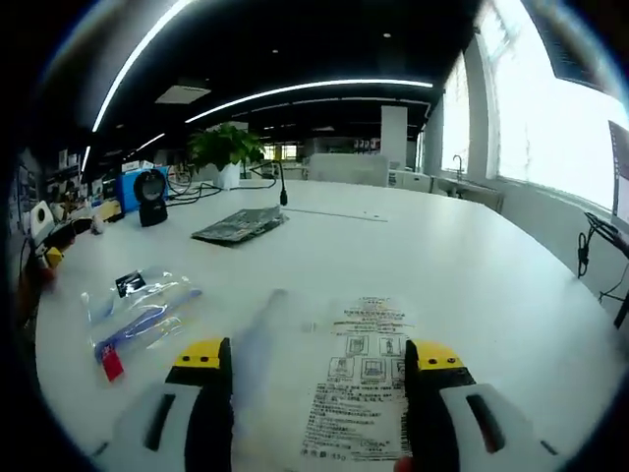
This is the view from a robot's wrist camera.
Input: Between the dark flat tray seen at [239, 225] and the printed sheet pack seen at [359, 387], which is nearer the lens?
Output: the printed sheet pack
Input: Work out how far the black scanner seen at [150, 197] is from the camera's viewpoint. (Unit: m) A rough figure will do.
Output: 0.35 meters
Input: distance from the surface at [448, 169] to the white table seen at [473, 256] (m)? A rough figure will do.
Output: 3.34 meters
